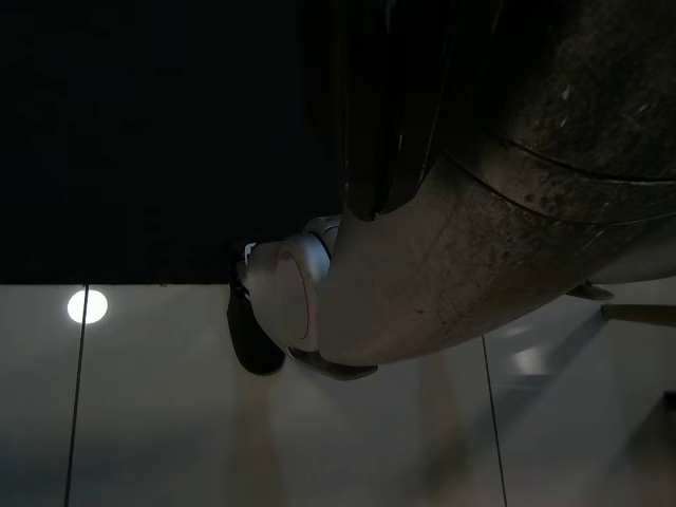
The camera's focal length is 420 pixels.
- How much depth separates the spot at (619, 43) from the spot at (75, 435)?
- 0.409m
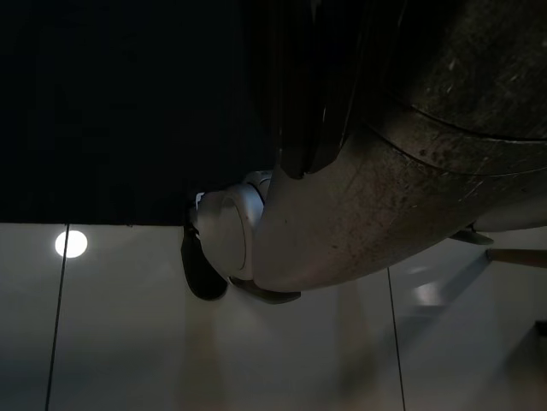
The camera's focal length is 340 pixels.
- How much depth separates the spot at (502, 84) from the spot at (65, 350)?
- 0.405m
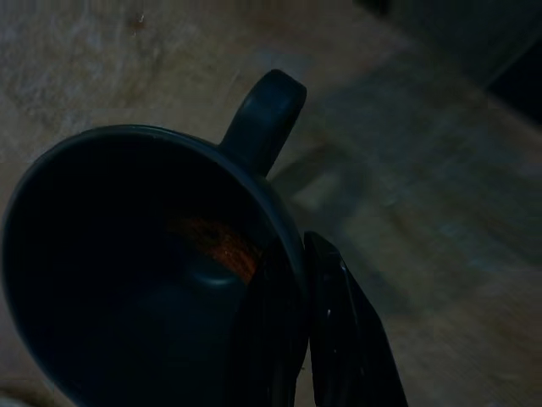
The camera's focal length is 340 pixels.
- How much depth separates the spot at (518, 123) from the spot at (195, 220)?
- 0.029m
